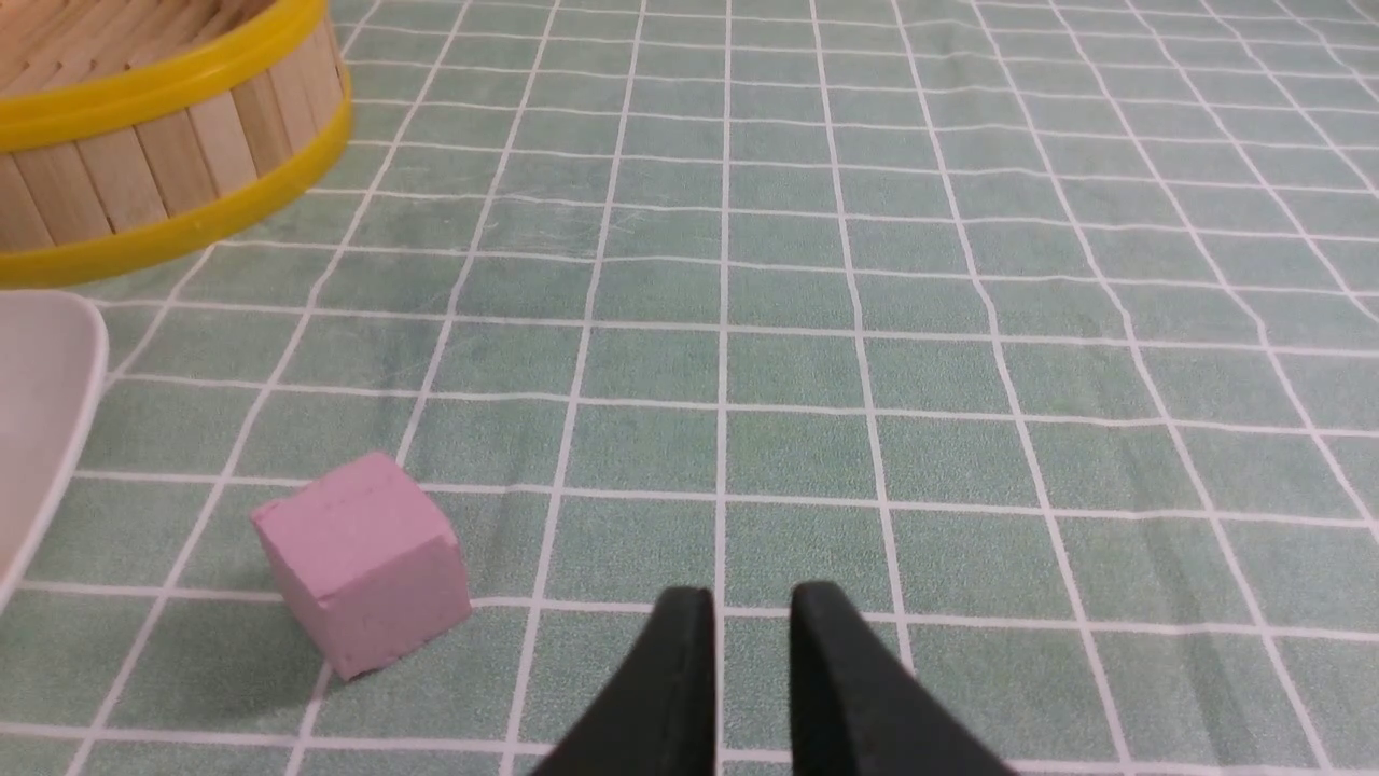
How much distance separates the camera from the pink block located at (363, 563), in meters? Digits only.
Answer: 0.221
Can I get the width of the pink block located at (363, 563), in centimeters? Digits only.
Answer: 4.3
